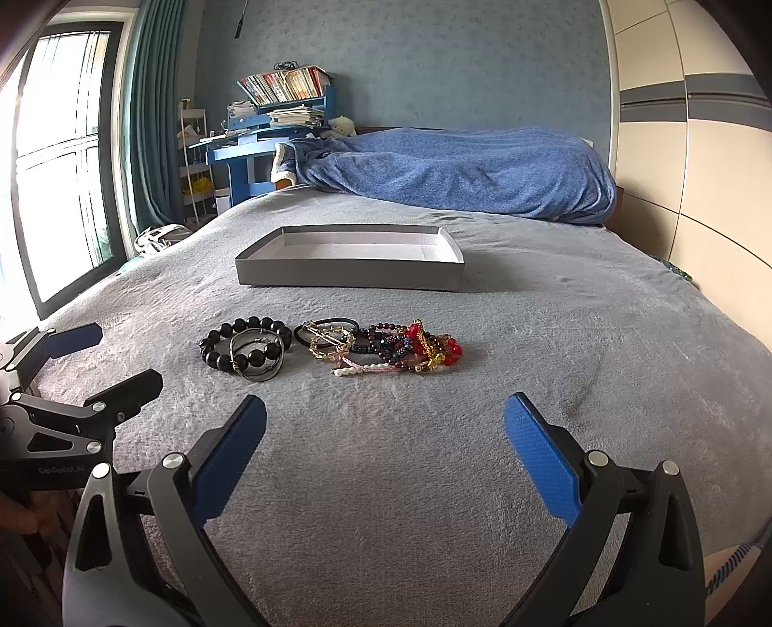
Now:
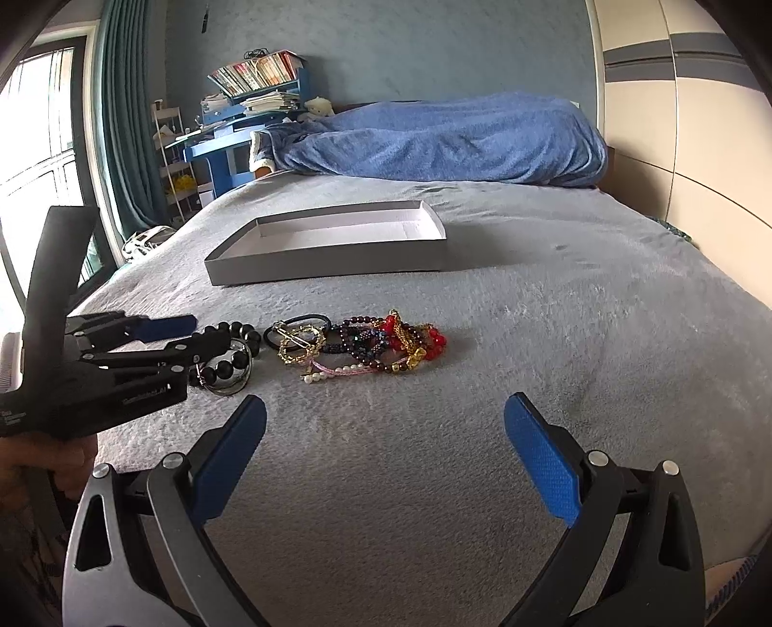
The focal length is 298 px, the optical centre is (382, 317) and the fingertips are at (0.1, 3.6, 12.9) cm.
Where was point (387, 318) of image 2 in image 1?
[411, 326]
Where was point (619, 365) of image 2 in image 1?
[612, 381]
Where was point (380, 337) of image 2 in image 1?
[405, 342]
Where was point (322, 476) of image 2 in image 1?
[352, 454]
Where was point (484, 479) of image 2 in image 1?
[495, 463]
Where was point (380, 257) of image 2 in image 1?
[400, 274]
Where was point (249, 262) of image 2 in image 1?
[277, 265]
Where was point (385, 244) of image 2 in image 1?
[405, 262]
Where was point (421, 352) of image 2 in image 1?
[441, 357]
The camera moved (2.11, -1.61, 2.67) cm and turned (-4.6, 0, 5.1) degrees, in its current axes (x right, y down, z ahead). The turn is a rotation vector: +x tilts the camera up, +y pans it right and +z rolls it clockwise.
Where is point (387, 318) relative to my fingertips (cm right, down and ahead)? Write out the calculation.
Match in image 1: (411, 326)
Lens distortion: small
Without the rotation = (411, 326) rotated by (4.6, 0, -5.1) degrees = (411, 299)
Shift in x = 411 - 387 = 24 px
Pixels from centre = 411 - 382 = 29 px
Depth = (focal length * move right - pixels from centre * move ahead) / shift = (298 * 2.11 - 29 * 2.67) / 24 = (628.78 - 77.43) / 24 = 551.35 / 24 = 23.0 cm
Right of the camera = (x - centre x) * depth / focal length = (387 - 382) * 23.0 / 298 = 0.4 cm
Down from the camera = (y - centre y) * depth / focal length = (318 - 317) * 23.0 / 298 = 0.1 cm
Offset = (right, down, depth) - fingertips = (0.4, 0.1, 23.0) - (0.1, 3.6, 12.9) = (0.3, -3.5, 10.1) cm
Between the fingers? no
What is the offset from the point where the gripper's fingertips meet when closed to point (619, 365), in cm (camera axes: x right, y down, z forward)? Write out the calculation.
Match in image 1: (612, 381)
Lens distortion: large, but it has little effect on this depth
Without the rotation = (612, 381) rotated by (4.6, 0, -5.1) degrees = (613, 336)
Shift in y = 336 - 365 = -29 px
Pixels from centre = 336 - 317 = 19 px
Depth = (focal length * move down - pixels from centre * move ahead) / shift = (298 * (-1.61) - 19 * 2.67) / (-29) = (-479.78 - 50.73) / (-29) = -530.51 / (-29) = 18.3 cm
Right of the camera ~ 19.3 cm
Down from the camera ~ 3.9 cm
Offset = (right, down, depth) - fingertips = (19.3, 3.9, 18.3) - (0.1, 3.6, 12.9) = (19.2, 0.3, 5.4) cm
Between the fingers? no
